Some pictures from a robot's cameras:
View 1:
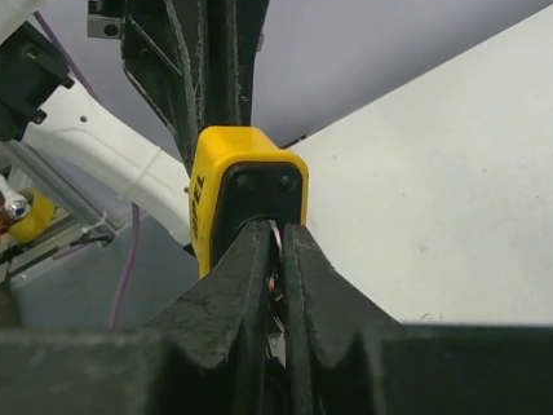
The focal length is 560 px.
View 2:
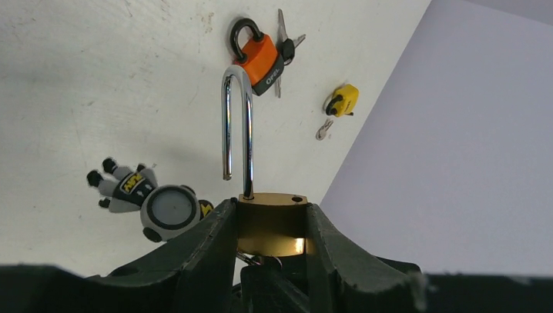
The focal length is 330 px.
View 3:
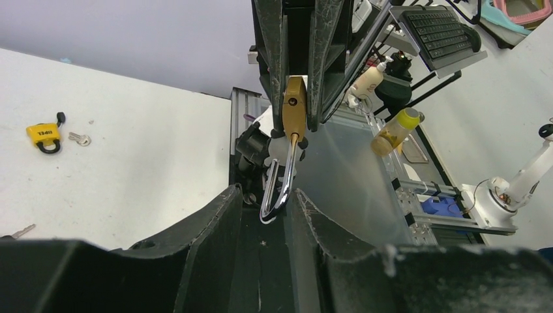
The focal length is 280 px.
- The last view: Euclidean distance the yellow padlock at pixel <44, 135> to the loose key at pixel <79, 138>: 6 centimetres
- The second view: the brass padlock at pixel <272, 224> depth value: 14 centimetres
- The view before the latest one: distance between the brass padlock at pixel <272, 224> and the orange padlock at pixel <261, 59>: 21 centimetres
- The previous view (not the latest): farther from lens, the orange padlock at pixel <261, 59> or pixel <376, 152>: Pixel <376, 152>
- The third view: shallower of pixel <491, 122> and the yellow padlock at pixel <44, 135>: The yellow padlock at pixel <44, 135>
